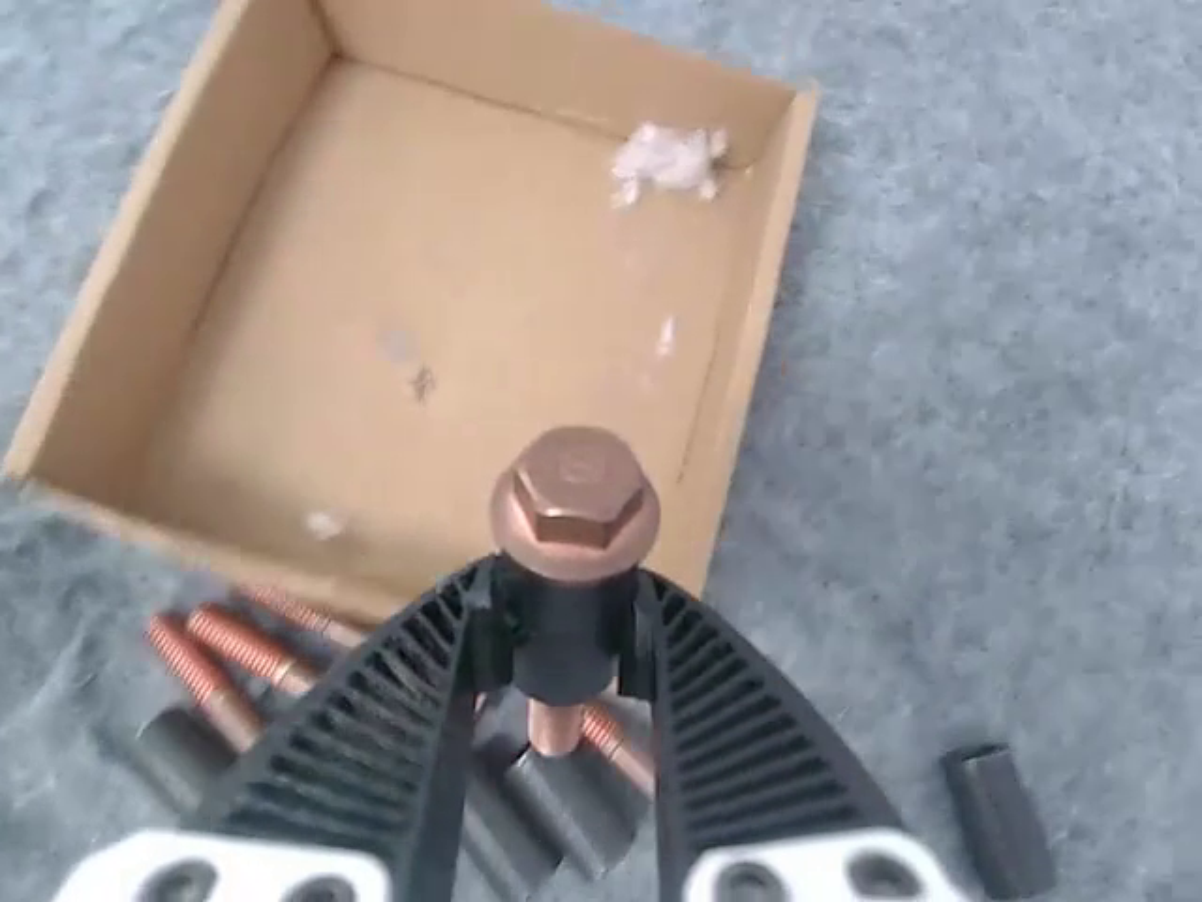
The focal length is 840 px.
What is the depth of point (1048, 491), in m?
0.250
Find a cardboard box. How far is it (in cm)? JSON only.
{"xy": [369, 273], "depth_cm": 25.7}
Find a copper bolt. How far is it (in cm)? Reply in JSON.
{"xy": [228, 709], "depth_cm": 21.6}
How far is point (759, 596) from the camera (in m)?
0.238
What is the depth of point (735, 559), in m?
0.241
